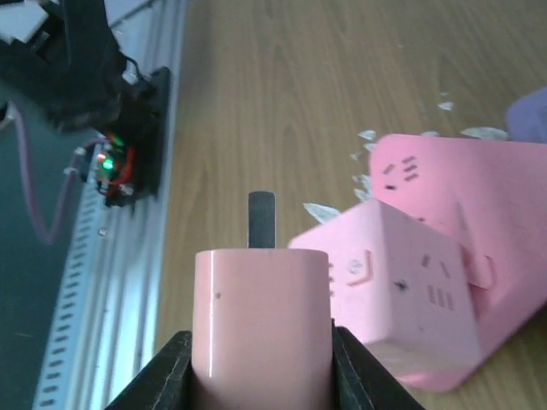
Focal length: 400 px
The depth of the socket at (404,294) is 150 mm.
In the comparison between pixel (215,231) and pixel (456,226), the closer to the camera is pixel (456,226).
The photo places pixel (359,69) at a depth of 357 mm.
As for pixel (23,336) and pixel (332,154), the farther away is pixel (23,336).
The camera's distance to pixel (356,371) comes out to 71 mm.
